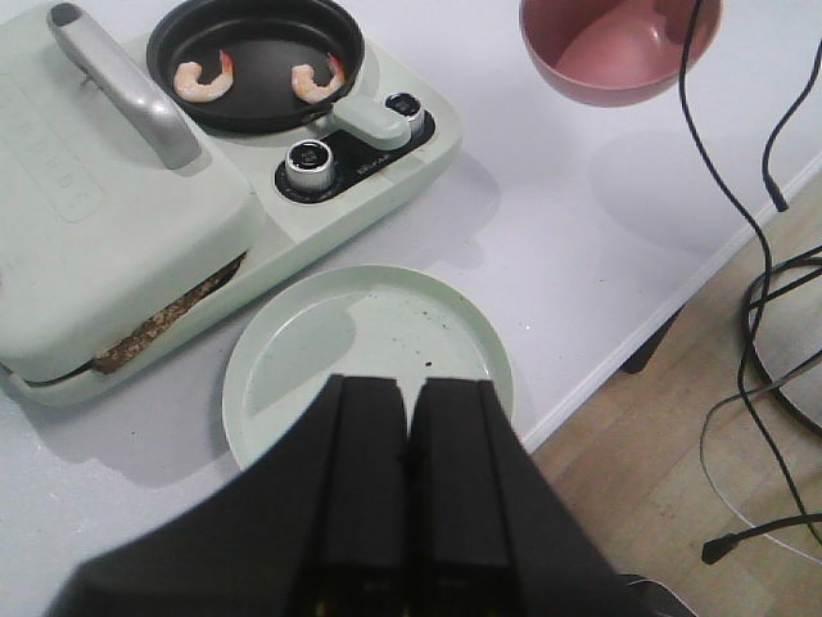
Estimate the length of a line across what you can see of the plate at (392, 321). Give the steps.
Physical size ≈ 18.0 cm
Opposite edges: (225, 381), (493, 328)
Size in the image = sqrt((493 - 225)^2 + (381 - 328)^2) = 273 px
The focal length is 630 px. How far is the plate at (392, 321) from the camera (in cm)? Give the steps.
Distance = focal length * physical size / size in the image = 630 * 18.0 / 273 = 41.5 cm
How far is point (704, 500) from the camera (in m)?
1.211
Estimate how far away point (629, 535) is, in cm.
116.2
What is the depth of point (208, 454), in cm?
39.3
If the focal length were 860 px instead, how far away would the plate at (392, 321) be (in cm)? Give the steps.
Distance = focal length * physical size / size in the image = 860 * 18.0 / 273 = 56.7 cm
